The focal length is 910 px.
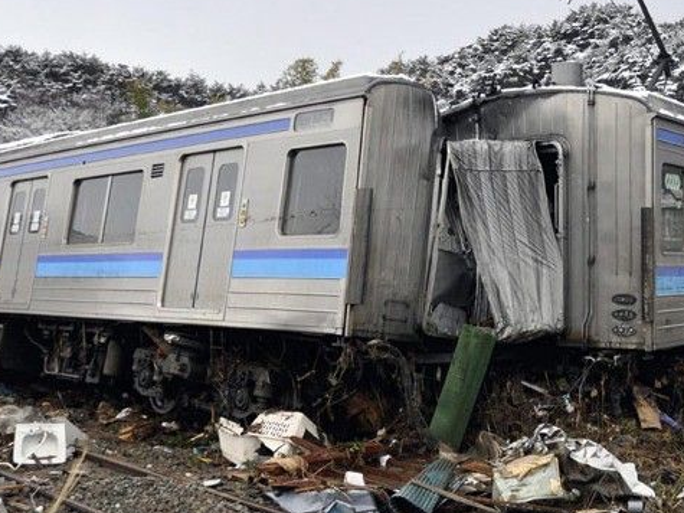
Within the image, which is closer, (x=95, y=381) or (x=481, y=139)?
(x=481, y=139)

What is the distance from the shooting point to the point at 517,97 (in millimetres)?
8120

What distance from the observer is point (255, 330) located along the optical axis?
8.09m

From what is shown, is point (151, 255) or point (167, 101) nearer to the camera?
point (151, 255)

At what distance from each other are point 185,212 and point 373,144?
2.42 metres

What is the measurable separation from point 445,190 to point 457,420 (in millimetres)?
1919

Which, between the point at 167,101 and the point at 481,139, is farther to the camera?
the point at 167,101

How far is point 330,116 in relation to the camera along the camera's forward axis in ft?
24.7

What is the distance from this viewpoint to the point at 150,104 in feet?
151

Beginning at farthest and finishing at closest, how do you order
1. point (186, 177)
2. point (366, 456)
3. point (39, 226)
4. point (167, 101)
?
1. point (167, 101)
2. point (39, 226)
3. point (186, 177)
4. point (366, 456)

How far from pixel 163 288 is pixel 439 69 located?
47.6 meters

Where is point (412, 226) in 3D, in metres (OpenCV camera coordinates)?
(0.60, -0.25, 7.64)

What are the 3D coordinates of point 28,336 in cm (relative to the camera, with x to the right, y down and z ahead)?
(-400, 102, 1183)

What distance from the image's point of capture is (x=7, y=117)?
52.3 metres

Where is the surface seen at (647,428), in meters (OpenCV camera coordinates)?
(2.53, 1.43, 7.48)

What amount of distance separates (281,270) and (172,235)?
1683 mm

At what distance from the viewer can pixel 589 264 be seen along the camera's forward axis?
25.0 feet

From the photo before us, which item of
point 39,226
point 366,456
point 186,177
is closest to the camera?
point 366,456

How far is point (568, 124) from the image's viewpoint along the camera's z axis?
7838mm

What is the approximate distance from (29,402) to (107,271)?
9.80ft

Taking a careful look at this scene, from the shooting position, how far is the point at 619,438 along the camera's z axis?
7.21 meters

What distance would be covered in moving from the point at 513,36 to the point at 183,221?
5696cm

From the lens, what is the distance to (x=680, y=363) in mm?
8350
